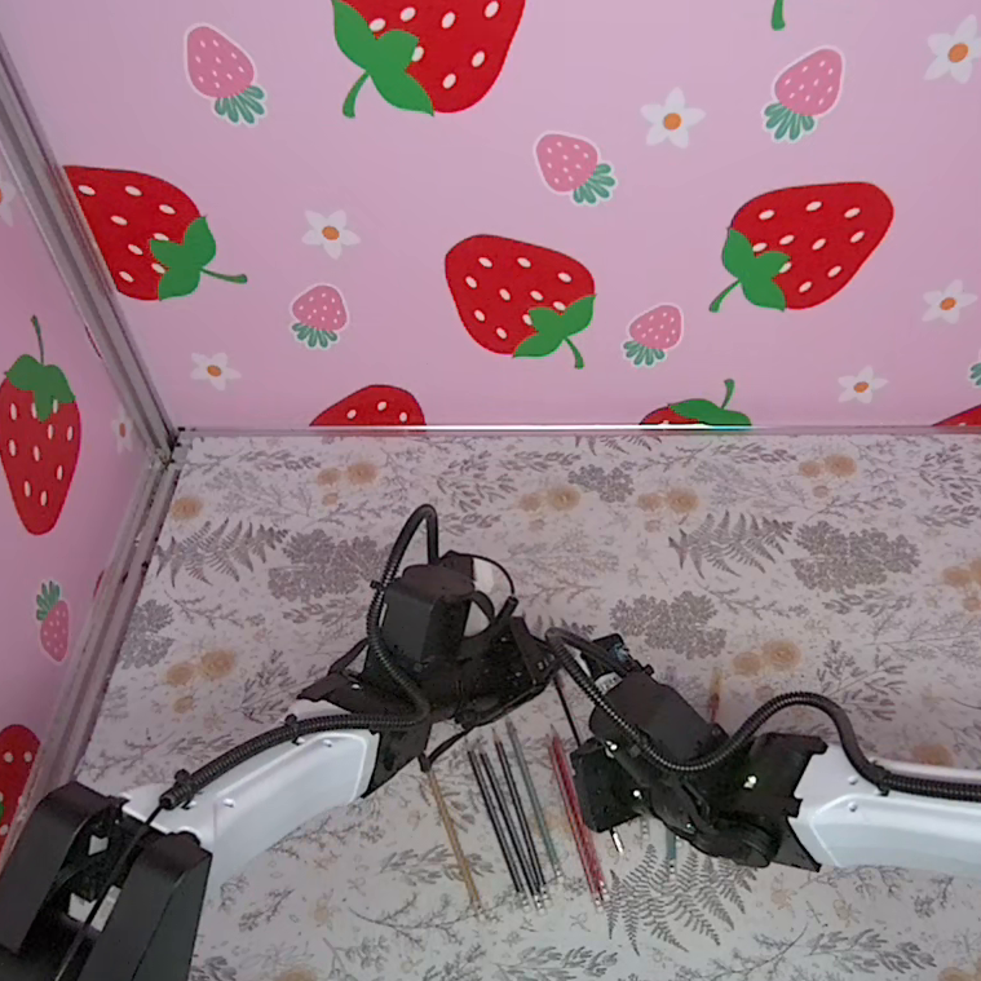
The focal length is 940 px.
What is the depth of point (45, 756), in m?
1.002
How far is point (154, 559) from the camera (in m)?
1.119
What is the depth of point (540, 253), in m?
1.070
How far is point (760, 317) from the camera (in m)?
1.147
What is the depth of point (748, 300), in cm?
112.7
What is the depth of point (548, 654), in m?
0.878
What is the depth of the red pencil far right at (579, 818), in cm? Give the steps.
Edges: (554, 739), (604, 896)
True size ≈ 15.7 cm
Size in pixels = √((604 − 554)² + (896 − 739)²) = 165 px
Depth = focal length × true size ÷ size in pixels = 940 × 15.7 ÷ 165 = 89.4 cm
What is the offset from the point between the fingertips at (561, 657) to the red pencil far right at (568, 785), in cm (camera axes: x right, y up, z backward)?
0.6, -13.3, -4.7
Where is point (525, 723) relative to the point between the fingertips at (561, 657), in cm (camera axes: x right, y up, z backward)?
-3.8, -8.2, -9.7
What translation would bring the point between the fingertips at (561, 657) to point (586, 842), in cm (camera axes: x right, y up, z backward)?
2.3, -17.7, -1.2
